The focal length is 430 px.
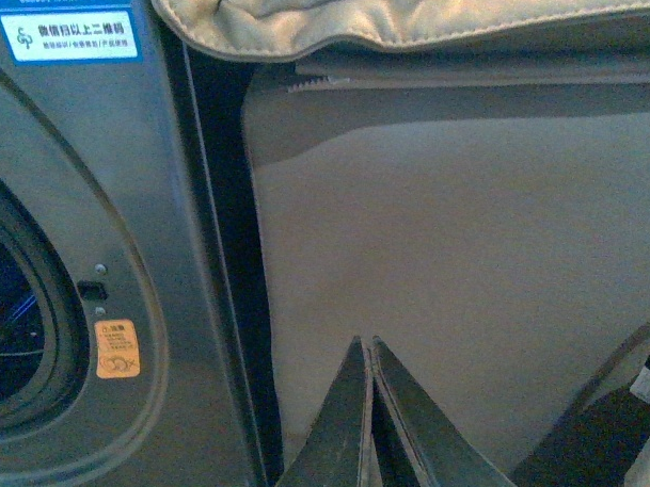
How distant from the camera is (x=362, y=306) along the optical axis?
299 mm

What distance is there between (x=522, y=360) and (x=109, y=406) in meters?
0.33

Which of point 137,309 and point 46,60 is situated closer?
point 46,60

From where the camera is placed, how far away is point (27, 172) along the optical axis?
0.24 m

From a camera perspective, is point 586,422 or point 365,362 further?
point 586,422

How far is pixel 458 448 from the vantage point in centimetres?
6.4

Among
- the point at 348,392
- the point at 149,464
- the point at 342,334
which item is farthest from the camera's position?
the point at 149,464

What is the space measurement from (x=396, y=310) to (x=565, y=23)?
0.626 ft

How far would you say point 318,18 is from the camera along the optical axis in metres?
0.18

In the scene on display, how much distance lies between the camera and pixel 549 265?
274mm

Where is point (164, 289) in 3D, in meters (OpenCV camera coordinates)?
(-0.107, 0.031, 0.282)

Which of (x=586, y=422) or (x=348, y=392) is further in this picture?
(x=586, y=422)

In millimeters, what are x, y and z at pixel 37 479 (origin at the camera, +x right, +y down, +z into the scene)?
(-283, 233, 408)

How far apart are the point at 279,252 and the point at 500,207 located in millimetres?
141

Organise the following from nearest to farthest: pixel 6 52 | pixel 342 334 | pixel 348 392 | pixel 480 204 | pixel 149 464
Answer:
pixel 348 392 → pixel 6 52 → pixel 480 204 → pixel 342 334 → pixel 149 464

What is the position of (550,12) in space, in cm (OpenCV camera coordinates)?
(9.3, -9.5, 17.6)

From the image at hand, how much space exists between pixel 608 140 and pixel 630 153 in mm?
16

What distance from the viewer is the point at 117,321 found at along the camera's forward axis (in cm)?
30.1

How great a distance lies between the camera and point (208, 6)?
0.18m

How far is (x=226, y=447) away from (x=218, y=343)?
0.12 meters

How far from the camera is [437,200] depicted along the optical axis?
25.5 cm

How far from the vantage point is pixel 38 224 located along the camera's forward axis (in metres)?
0.26

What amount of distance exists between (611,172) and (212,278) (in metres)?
0.25
